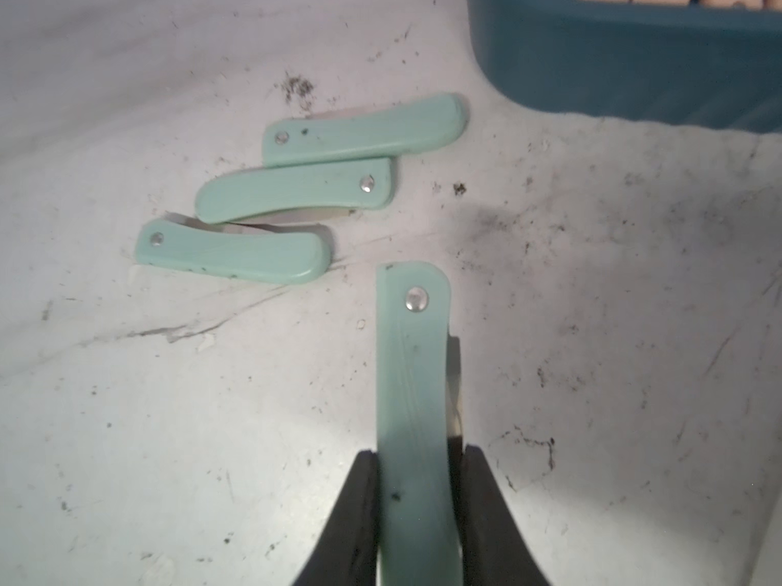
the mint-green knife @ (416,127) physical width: 20 mm
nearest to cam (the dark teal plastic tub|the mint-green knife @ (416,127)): the dark teal plastic tub
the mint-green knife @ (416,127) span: 98 mm
